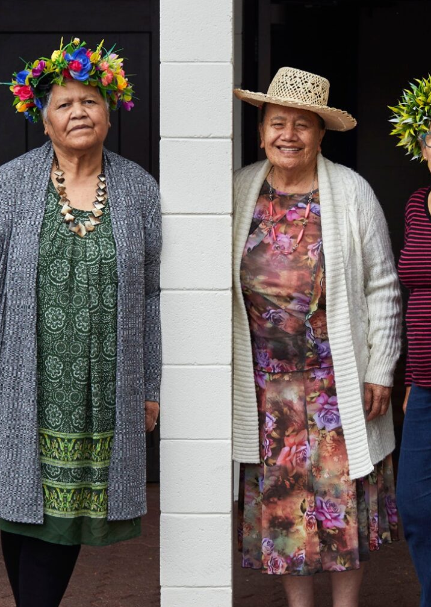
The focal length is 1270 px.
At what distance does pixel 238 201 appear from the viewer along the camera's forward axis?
4237 millimetres

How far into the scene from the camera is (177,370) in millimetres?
4108

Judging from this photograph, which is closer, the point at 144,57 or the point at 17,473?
the point at 17,473

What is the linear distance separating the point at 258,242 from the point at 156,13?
8.84ft

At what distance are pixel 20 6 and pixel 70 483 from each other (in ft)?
11.0

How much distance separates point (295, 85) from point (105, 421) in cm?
124

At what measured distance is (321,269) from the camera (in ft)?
13.5

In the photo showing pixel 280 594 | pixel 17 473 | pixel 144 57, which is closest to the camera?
pixel 17 473

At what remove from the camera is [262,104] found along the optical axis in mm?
4281

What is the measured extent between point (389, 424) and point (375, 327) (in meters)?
0.35

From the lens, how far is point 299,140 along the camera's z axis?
412 cm

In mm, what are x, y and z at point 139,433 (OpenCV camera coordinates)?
(-237, 409, 4009)

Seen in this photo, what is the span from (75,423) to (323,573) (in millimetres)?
1892

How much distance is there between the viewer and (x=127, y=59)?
6.56 m

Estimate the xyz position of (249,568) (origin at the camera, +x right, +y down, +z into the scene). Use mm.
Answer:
(117, 907, 4375)

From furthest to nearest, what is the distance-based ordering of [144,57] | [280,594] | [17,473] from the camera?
1. [144,57]
2. [280,594]
3. [17,473]

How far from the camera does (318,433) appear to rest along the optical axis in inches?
164

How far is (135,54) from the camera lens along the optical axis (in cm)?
652

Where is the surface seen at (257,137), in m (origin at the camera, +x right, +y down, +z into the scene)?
(0.22, -0.87, 6.61)

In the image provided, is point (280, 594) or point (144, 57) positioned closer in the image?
point (280, 594)

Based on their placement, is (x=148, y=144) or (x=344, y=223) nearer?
(x=344, y=223)

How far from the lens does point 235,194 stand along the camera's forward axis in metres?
4.26

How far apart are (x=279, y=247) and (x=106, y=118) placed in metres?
0.70
